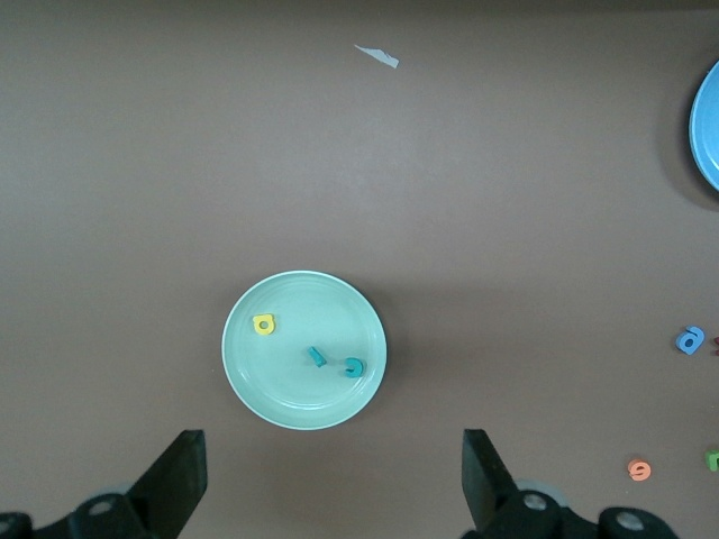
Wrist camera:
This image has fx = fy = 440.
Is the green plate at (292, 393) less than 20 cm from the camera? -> no
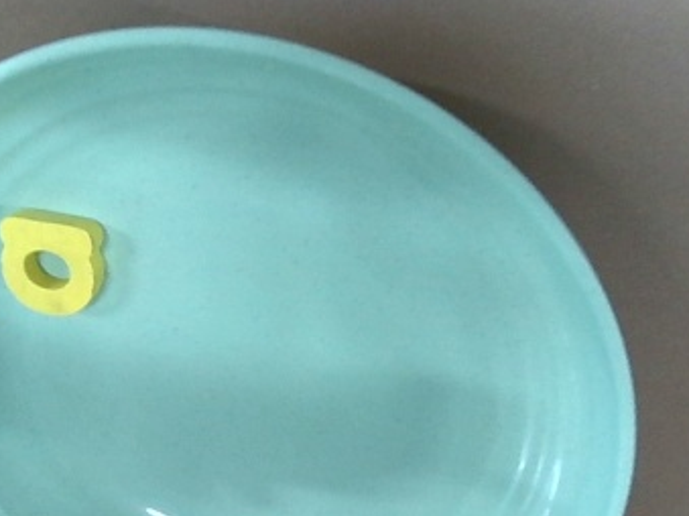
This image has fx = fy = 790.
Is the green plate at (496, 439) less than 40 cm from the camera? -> yes
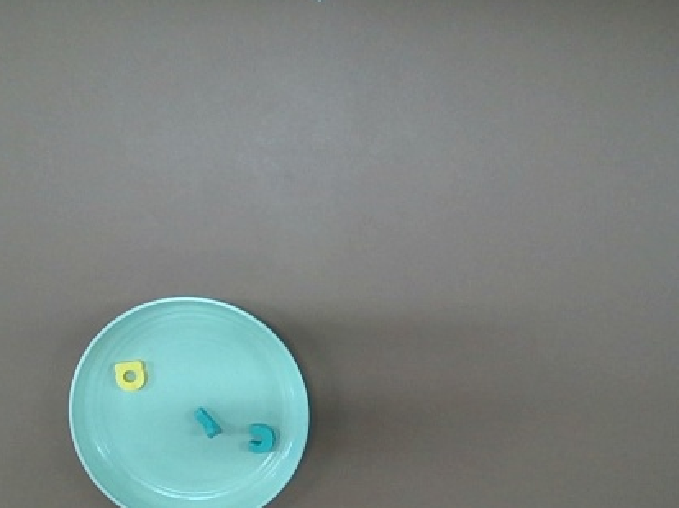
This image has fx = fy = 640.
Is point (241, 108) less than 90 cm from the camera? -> yes
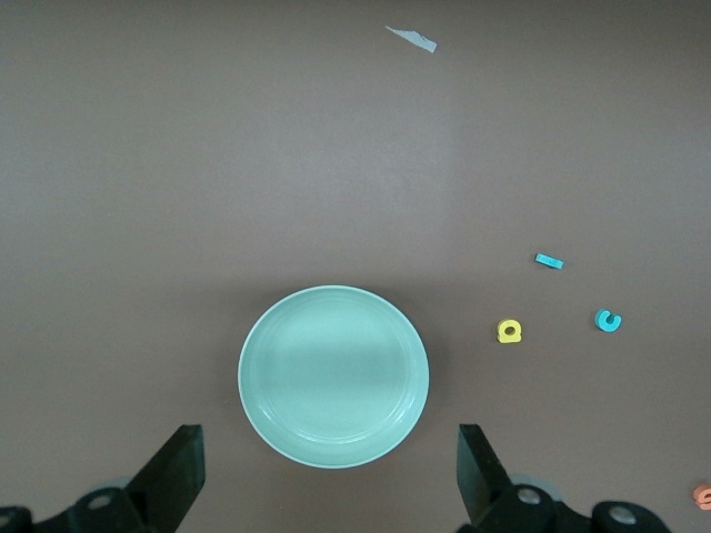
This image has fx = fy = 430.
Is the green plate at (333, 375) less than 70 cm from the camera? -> yes
